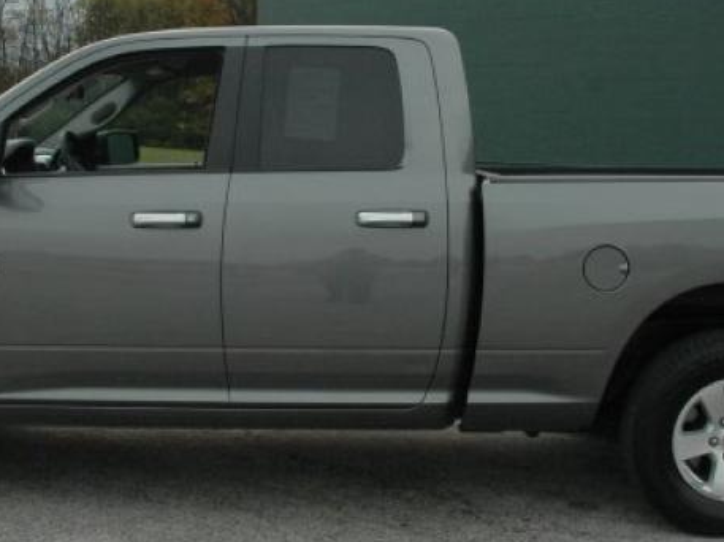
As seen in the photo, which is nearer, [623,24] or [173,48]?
[173,48]

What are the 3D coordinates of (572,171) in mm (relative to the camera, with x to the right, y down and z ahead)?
(948, -446, 5951)

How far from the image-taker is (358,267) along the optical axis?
5171mm

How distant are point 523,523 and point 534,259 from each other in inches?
43.6

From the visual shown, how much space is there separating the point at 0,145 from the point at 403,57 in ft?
5.48

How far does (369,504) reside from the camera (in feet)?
18.4

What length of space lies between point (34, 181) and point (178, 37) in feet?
2.80

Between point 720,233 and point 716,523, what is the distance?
1.15 m

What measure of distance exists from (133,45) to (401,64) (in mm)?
1113

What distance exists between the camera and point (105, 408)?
5.30 m

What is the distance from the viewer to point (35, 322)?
5234 millimetres

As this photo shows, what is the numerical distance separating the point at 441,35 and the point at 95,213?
1617 millimetres

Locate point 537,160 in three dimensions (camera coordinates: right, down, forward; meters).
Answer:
(2.20, -1.38, 16.51)

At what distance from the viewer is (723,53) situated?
14.1 m

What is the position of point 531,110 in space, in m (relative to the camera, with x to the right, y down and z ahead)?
(2.12, -2.01, 16.54)

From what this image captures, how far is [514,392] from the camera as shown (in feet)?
17.4

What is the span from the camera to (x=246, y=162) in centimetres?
531

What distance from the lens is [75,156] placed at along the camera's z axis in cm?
547

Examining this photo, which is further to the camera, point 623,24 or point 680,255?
point 623,24

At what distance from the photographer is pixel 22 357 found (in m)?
5.27
